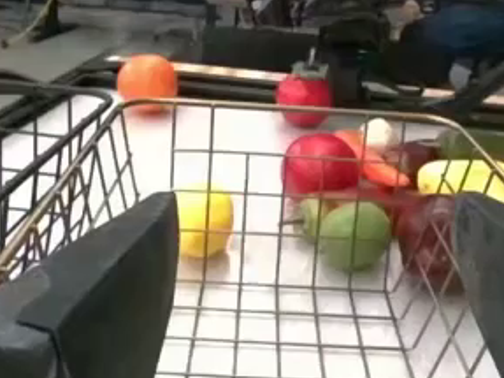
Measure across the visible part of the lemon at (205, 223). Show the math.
Physical size ≈ 5.0 cm
Edges: (202, 186), (208, 255)
Size in the image = √((208 - 202)² + (255 - 186)²) = 69 px
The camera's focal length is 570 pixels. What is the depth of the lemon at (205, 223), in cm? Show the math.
Distance = focal length · physical size / size in the image = 570 · 5.0 / 69 = 41.3 cm
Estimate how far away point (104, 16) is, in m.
4.614
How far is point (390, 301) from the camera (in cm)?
39.1
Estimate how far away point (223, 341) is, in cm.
34.5
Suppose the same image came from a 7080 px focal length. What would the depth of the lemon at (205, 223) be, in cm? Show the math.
Distance = focal length · physical size / size in the image = 7080 · 5.0 / 69 = 513.0 cm
